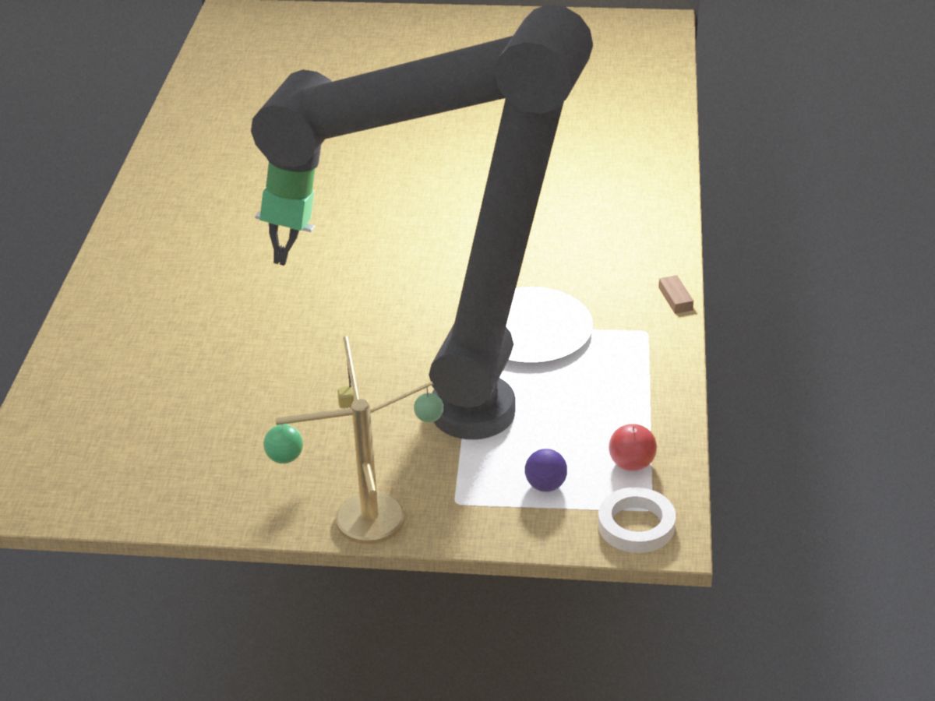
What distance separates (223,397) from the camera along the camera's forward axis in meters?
2.636

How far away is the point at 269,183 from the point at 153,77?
2942mm

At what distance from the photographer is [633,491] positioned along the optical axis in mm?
2401

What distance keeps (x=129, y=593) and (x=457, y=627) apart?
713 millimetres

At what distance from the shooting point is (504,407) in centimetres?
254.4

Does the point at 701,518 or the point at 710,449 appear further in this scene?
the point at 710,449

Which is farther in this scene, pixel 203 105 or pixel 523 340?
pixel 203 105

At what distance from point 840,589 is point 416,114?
5.380 feet

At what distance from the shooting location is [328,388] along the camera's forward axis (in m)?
2.649

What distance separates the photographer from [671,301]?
2.792 m

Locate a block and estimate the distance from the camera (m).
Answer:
(675,294), 2.797 m

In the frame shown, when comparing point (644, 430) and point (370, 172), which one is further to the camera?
point (370, 172)

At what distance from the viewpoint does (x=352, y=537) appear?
7.735 ft

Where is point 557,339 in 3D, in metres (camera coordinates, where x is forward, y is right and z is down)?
(2.729, 0.154, -0.018)

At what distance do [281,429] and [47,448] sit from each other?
1.654 feet

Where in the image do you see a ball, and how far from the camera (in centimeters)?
(428, 407), 226.3 centimeters

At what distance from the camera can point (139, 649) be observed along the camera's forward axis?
3.291 m

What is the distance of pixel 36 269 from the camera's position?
14.353ft

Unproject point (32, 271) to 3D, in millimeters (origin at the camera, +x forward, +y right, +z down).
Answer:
(4366, -1195, -217)
